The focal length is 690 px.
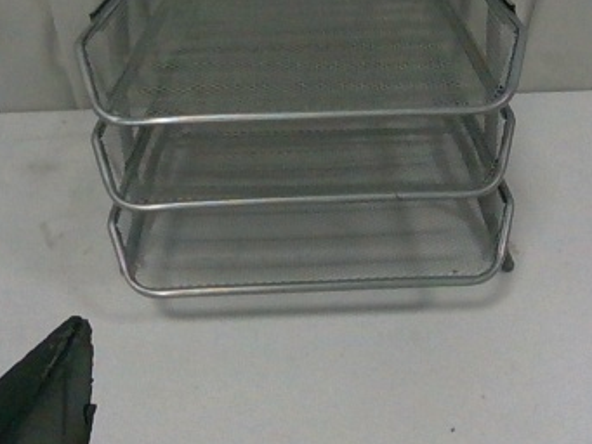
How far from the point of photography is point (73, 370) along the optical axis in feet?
0.30

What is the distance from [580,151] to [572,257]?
16.5cm

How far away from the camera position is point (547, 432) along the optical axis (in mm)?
402

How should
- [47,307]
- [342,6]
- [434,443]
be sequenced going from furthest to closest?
[342,6]
[47,307]
[434,443]

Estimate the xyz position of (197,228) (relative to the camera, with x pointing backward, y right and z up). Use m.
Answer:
(-0.570, -0.081, -0.004)

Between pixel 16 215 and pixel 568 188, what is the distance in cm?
48.0

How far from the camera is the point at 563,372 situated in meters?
0.44

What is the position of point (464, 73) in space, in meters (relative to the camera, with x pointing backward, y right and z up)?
(-0.489, 0.121, 0.107)

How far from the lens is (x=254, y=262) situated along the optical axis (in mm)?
531

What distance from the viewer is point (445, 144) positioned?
25.98 inches

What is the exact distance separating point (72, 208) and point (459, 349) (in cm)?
34.4

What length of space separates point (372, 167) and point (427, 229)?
0.10 m

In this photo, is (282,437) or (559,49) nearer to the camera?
(282,437)

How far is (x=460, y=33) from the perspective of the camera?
552mm

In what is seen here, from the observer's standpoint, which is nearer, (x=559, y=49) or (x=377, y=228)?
(x=377, y=228)

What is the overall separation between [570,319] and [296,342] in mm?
186

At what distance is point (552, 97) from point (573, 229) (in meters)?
0.24

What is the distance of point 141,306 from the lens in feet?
1.63

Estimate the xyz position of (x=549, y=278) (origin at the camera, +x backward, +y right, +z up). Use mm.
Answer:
(-511, 185, -41)

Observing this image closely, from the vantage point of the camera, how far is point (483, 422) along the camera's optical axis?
16.10 inches

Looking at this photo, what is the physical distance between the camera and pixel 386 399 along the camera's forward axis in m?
0.42

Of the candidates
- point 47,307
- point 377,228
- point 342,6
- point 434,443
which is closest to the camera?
point 434,443

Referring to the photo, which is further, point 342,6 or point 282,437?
point 342,6
